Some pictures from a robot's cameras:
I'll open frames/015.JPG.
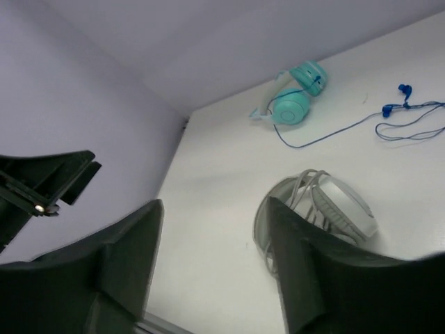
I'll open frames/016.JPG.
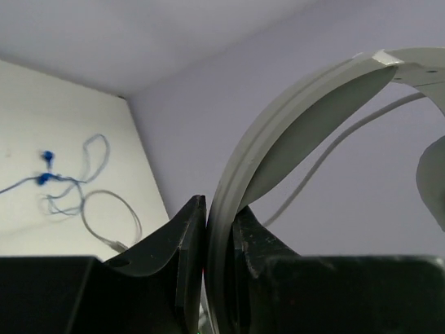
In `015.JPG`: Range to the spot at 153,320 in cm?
Close to 63.7 centimetres.
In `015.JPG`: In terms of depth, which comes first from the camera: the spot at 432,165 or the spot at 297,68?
The spot at 432,165.
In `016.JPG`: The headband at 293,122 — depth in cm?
Around 11.8 centimetres.
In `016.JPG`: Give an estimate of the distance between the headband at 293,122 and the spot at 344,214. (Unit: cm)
Around 74.7 centimetres, point to point.
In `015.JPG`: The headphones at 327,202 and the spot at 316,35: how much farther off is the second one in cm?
The spot at 316,35 is farther by 27.6 centimetres.
